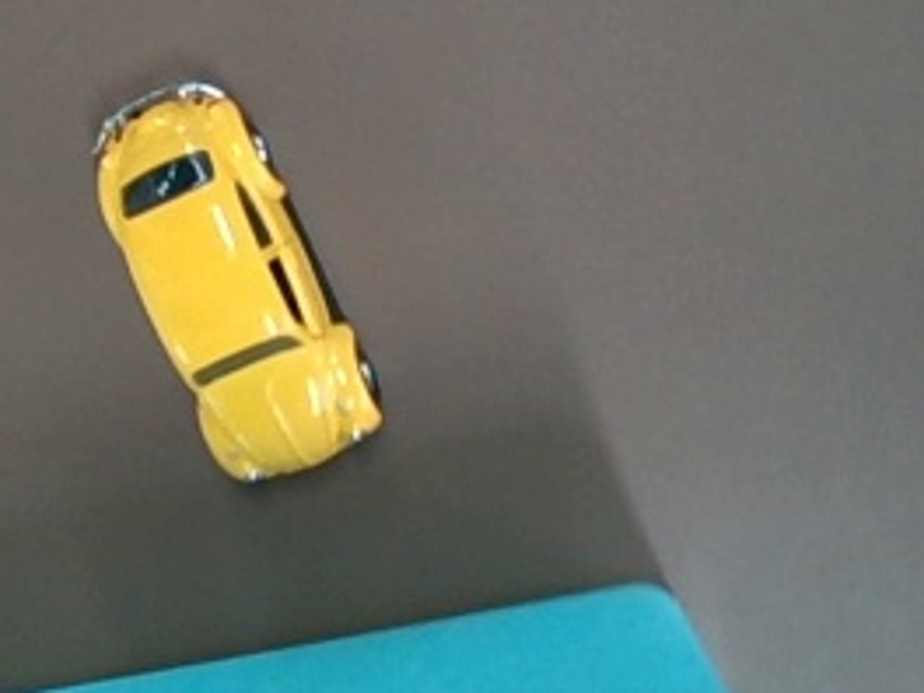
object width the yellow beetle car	2 in
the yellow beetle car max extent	4 in
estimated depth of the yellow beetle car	14 in
